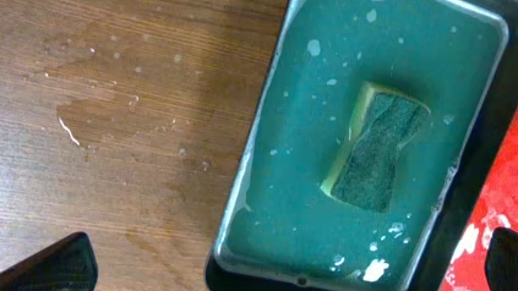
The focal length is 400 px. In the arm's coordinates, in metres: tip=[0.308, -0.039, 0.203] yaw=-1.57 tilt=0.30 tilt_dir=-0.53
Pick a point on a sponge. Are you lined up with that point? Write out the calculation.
Sponge: at (388, 117)
Spot straight below the gripper: (250, 101)
Error right in the image ≈ 0.103 m
Error up in the image ≈ -0.011 m
Image right, in the arm's axes = (cos(yaw), sin(yaw)) = (cos(-1.57), sin(-1.57)) = (0.001, -1.000)
Image up, in the arm's axes = (-sin(yaw), cos(yaw)) = (1.000, 0.001)
Move = error right × image right + error up × image up = 0.103 × (0.001, -1.000) + (-0.011) × (1.000, 0.001) = (-0.011, -0.103) m
Target = tip + move = (0.308, -0.039) + (-0.011, -0.103) = (0.297, -0.142) m
Length of the move = √((-0.011)² + (-0.103)²) = 0.104 m
Lined up (within 0.02 m)? 0.104 ≥ 0.02, so no
